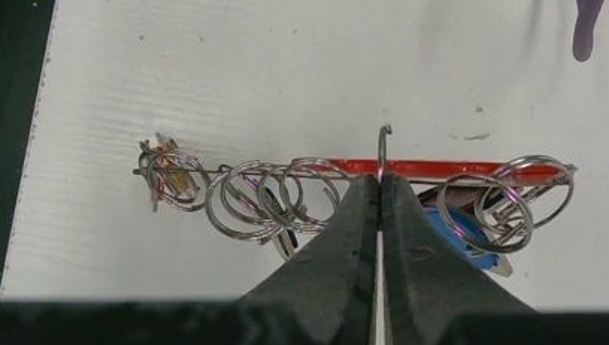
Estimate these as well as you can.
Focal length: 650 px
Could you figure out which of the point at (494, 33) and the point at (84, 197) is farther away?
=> the point at (494, 33)
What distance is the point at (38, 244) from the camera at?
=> ~31.6 centimeters
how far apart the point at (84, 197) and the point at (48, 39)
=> ~7.8 centimeters
